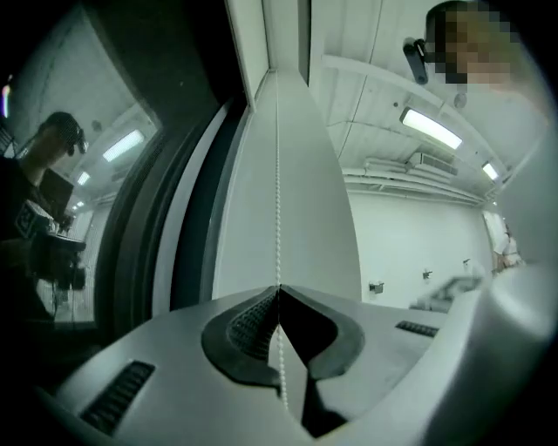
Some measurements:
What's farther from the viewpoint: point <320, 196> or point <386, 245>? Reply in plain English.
Point <386, 245>, it's more distant.
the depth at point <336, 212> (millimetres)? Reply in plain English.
Its depth is about 221 mm.
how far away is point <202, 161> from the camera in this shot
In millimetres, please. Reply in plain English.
About 222 mm from the camera.
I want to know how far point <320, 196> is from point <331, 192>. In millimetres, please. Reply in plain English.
24 mm or so.
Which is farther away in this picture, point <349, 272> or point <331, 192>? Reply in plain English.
I'd go with point <331, 192>.
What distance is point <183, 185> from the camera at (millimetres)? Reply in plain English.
Looks like 175 mm.
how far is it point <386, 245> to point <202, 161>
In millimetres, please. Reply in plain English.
2414 mm
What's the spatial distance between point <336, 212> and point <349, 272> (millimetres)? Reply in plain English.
I get 102 mm.
